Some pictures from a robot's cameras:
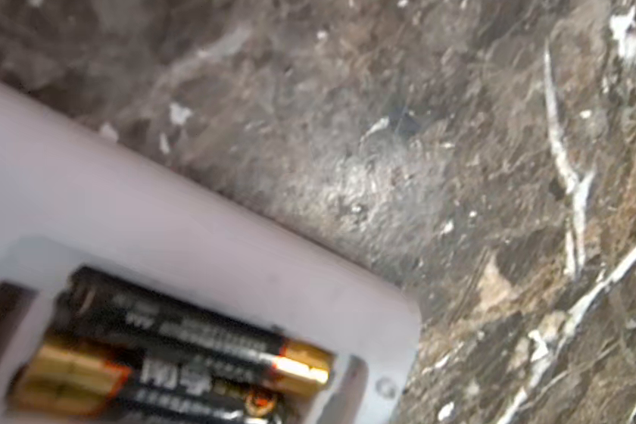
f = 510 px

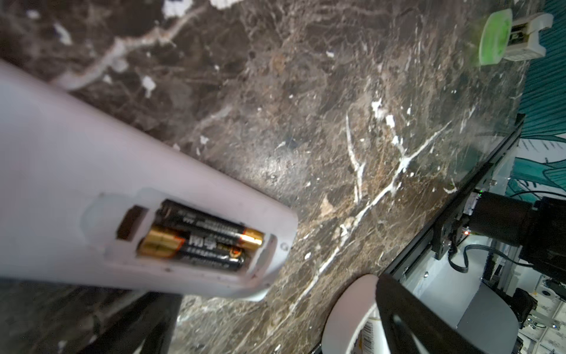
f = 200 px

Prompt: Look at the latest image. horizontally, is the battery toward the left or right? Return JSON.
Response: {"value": "left"}

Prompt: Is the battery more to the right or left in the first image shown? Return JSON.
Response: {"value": "left"}

